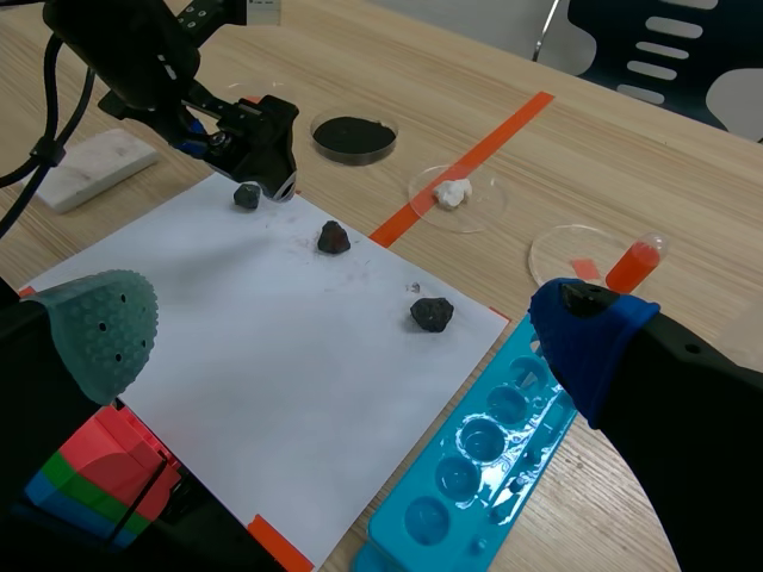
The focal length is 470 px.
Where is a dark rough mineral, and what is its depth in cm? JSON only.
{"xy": [433, 312], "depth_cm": 32.8}
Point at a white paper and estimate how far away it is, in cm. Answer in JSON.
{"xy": [292, 380], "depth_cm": 30.7}
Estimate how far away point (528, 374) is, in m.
0.239
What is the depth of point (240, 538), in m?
0.253
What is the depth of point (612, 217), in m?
0.420
